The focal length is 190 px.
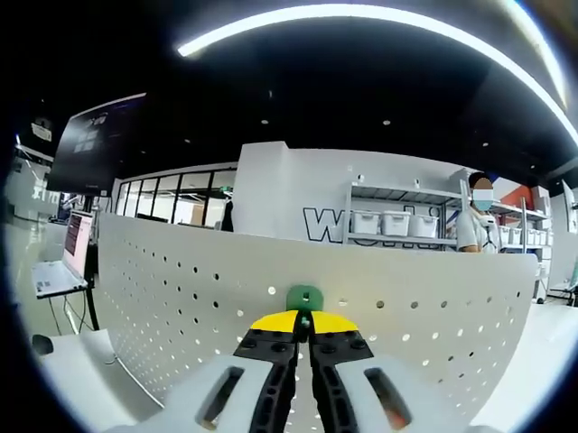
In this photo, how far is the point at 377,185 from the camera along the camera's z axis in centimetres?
201.2

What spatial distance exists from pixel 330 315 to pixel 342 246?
0.149 ft

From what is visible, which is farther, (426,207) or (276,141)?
(276,141)

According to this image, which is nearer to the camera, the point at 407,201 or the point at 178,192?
the point at 407,201

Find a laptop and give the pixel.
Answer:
(63,261)

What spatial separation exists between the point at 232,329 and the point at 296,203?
8.813ft

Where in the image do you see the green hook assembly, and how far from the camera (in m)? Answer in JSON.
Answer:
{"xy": [303, 298], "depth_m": 0.123}

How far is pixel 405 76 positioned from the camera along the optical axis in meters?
1.288

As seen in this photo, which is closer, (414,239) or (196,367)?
(196,367)

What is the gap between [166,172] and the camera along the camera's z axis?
12.755 ft

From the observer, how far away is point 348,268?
121mm

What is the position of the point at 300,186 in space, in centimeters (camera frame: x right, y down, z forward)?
(0.1, -52.6, 281.9)

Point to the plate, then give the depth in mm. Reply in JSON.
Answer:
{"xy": [181, 290], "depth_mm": 154}

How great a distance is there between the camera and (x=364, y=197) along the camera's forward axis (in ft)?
7.912

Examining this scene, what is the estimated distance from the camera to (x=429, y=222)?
69.33 inches

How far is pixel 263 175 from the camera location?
2.767 metres

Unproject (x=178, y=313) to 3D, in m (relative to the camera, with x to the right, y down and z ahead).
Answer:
(-0.127, 0.096, 0.152)

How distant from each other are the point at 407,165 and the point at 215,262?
9.738 ft

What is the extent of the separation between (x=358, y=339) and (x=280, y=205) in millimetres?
2689

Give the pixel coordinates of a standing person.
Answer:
[471, 225]

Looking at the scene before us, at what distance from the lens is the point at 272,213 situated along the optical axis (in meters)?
2.651
